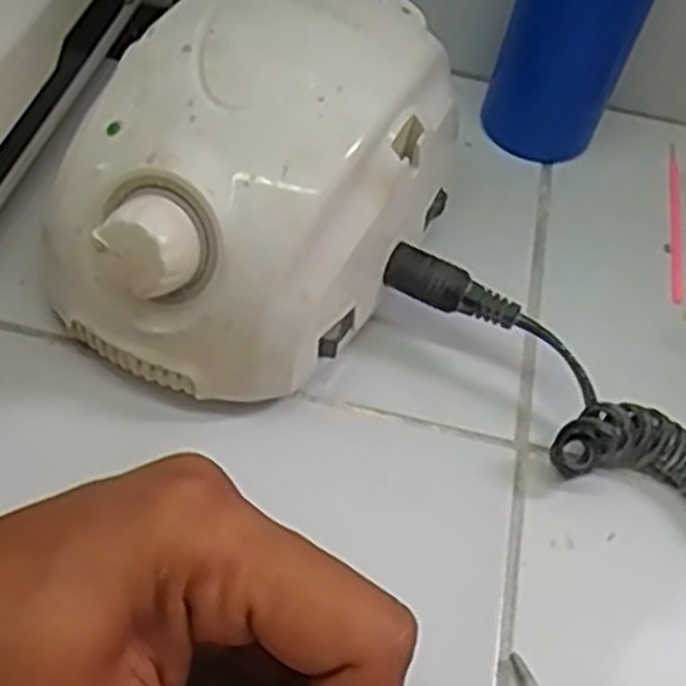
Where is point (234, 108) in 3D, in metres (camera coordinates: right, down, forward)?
(-0.032, -0.070, 0.268)

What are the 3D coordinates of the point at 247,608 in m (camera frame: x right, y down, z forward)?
(-0.020, 0.055, 0.183)

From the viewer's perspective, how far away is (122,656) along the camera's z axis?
0.18 metres

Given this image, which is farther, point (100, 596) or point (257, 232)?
point (257, 232)

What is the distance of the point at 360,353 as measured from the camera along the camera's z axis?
1.031ft

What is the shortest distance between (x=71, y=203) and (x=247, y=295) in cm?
6.4

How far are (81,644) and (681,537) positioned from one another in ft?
0.65

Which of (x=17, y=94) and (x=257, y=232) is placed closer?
(x=257, y=232)

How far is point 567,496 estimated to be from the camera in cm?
29.4

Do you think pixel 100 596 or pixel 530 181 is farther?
pixel 530 181

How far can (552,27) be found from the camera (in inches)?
13.79

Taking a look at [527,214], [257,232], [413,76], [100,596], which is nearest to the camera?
[100,596]

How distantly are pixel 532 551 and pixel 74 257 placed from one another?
0.17 metres

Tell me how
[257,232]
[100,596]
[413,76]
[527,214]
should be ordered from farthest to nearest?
[527,214] > [413,76] > [257,232] > [100,596]

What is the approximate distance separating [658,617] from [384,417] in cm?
10.4

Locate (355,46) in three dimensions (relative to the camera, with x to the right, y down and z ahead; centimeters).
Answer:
(0.4, -9.3, 28.6)

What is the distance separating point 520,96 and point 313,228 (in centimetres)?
15.3

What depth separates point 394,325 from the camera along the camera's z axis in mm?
322

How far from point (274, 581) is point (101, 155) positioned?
0.489 feet

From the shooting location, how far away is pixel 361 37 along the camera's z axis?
29.0 centimetres

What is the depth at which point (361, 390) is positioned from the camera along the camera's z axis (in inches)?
12.11

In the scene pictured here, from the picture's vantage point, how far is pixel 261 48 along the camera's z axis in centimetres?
27.9

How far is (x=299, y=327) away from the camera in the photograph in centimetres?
27.5
